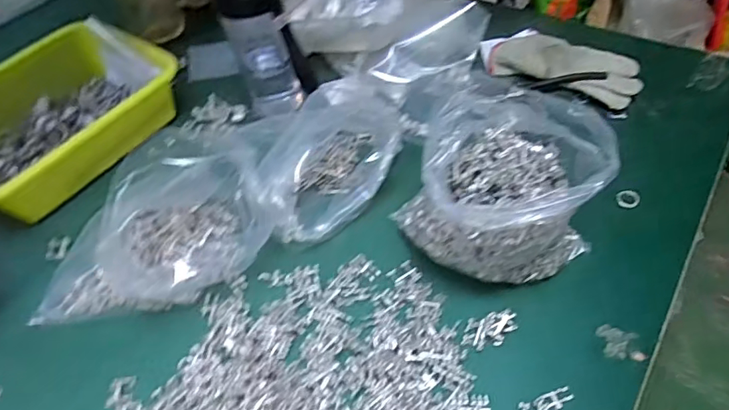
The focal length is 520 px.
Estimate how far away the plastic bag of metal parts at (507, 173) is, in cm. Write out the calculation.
Edges: (544, 93), (473, 278)
Actual span ≈ 17.8 cm
Apparent span = √((544 − 473)² + (278 − 93)²) = 198 px
Depth = focal length × actual span ÷ apparent span = 520 × 17.8 ÷ 198 = 46.7 cm
